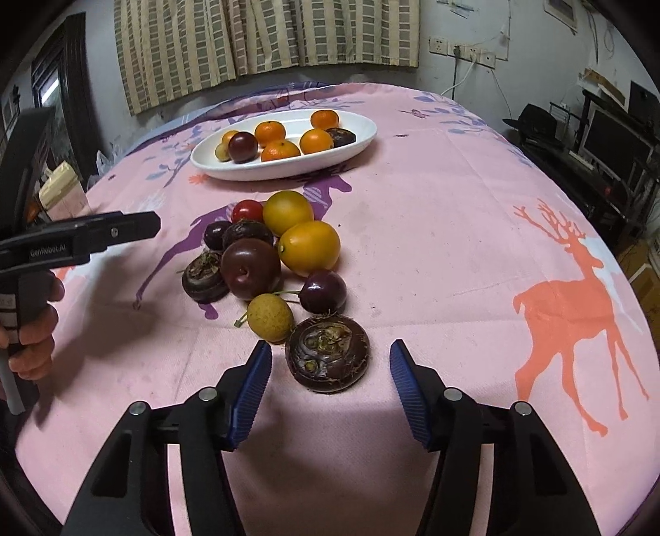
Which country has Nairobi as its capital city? Kenya
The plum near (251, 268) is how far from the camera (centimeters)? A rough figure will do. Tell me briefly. The plum near (251, 268) sits about 14 cm away.
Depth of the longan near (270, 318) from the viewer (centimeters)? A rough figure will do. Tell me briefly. Roughly 13 cm from the viewpoint.
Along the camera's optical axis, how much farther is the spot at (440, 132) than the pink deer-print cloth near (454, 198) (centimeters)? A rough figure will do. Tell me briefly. 12 cm, approximately.
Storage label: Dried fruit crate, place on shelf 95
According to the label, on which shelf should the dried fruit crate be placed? Shelf 95
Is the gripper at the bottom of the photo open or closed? Open
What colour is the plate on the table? White
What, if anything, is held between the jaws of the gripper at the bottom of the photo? Nothing
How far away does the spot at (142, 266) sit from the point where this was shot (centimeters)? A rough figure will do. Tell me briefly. About 19 cm.
